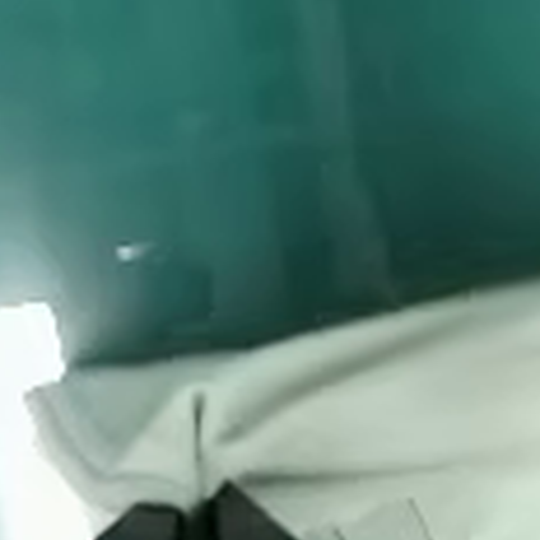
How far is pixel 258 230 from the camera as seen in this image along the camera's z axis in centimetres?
33.2

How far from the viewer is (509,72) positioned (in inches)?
13.45

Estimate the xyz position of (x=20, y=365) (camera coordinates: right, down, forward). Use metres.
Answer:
(-0.073, 0.028, 0.324)

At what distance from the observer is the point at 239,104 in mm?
336

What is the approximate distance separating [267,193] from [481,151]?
6.5 centimetres

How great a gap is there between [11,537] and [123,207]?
0.336 ft

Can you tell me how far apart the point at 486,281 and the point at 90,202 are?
0.12 meters

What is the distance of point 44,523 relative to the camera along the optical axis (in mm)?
320

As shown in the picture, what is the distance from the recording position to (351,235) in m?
0.33

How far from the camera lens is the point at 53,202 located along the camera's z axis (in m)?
0.33

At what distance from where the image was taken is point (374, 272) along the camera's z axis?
332 mm

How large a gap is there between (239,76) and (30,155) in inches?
2.62

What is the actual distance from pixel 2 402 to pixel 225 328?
0.226ft

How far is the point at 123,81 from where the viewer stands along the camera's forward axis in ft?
1.10

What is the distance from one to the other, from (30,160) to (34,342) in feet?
0.18

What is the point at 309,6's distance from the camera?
341 mm

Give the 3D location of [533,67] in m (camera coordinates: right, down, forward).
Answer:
(0.078, -0.060, 0.342)

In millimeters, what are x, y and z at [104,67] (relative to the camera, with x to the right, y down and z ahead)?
(-49, -60, 335)
